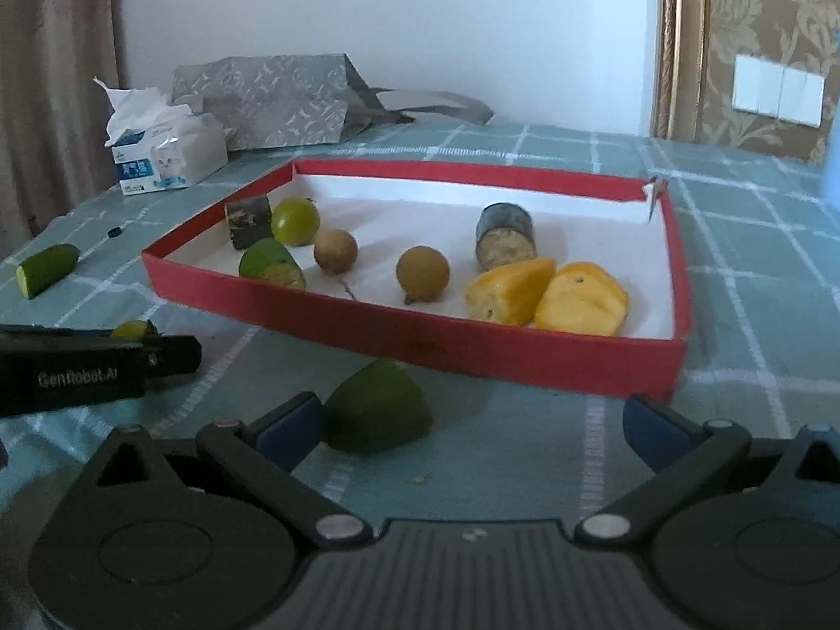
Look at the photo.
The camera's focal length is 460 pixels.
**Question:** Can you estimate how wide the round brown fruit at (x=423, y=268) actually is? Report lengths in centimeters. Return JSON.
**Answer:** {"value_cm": 2.9}

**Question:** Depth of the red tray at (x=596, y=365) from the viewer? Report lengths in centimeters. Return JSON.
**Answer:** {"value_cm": 17.6}

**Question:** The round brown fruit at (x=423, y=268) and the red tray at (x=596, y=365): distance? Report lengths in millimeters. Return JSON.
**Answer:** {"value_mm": 108}

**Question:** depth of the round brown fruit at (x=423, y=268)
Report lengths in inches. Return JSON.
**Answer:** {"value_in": 9.5}

